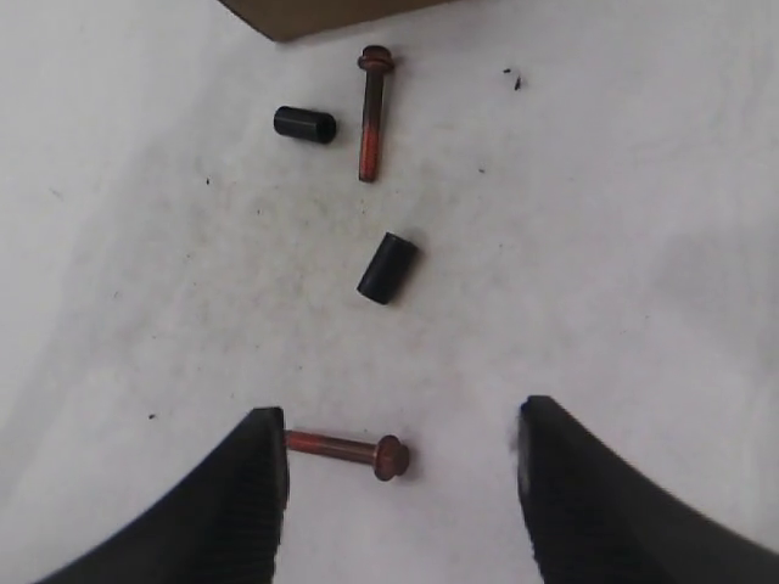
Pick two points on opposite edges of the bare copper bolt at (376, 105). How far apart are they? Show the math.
Physical size ≈ 7.0 cm
Edges: (376, 45), (376, 179)
Size in the image = 179 - 45 = 134 px
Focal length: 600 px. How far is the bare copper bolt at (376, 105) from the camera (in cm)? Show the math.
Distance = focal length × physical size / size in the image = 600 × 7.0 / 134 = 31.3 cm
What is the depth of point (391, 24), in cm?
33.1
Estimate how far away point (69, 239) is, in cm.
43.5
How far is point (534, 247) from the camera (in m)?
0.268
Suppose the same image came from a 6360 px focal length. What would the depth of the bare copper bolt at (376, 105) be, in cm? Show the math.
Distance = focal length × physical size / size in the image = 6360 × 7.0 / 134 = 332.2 cm
